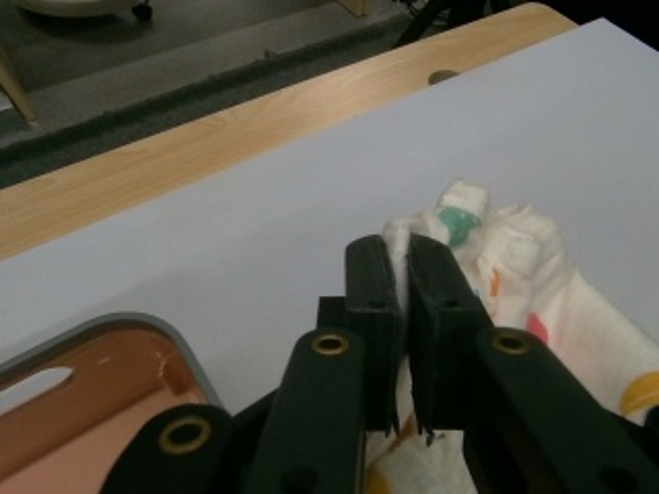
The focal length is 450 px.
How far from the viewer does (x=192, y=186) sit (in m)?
0.388

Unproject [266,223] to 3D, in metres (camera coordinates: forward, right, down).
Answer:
(0.369, -0.051, -0.019)

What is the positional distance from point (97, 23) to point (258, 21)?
0.542m

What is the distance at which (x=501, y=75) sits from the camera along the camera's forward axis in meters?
0.492

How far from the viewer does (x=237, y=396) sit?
0.956 ft

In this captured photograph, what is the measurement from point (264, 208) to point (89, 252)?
0.449ft

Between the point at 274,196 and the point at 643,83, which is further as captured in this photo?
the point at 643,83

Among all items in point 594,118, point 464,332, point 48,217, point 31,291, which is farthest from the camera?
point 594,118

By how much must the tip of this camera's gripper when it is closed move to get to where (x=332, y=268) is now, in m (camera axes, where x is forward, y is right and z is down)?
(0.234, -0.012, 0.009)

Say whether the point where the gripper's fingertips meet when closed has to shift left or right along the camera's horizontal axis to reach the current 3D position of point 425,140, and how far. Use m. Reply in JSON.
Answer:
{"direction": "right", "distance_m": 0.078}

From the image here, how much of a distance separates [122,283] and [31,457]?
12.1 cm

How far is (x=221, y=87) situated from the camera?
1.408m

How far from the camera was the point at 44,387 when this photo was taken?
24.7 centimetres

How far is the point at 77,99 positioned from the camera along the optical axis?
1.339 m

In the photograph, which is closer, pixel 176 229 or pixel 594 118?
pixel 176 229

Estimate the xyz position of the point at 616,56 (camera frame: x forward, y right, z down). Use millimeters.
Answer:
(522, 347, -230)

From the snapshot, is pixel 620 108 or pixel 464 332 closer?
pixel 464 332

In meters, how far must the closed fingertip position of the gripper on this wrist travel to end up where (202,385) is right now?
0.130

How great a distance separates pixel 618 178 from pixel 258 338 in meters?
0.362

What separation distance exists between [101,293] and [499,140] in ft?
1.228

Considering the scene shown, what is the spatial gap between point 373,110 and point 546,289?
0.343 meters

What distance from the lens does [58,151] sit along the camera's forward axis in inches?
48.84

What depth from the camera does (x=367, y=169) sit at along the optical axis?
1.328 ft

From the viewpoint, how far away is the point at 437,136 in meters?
0.432

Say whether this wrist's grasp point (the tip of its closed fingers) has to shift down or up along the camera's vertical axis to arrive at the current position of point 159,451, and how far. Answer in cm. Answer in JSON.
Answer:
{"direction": "down", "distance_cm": 1.8}

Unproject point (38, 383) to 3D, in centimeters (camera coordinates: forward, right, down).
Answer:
(25.0, -16.0, 7.5)

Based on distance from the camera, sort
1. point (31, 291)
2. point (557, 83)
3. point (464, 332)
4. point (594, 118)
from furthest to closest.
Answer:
1. point (557, 83)
2. point (594, 118)
3. point (31, 291)
4. point (464, 332)
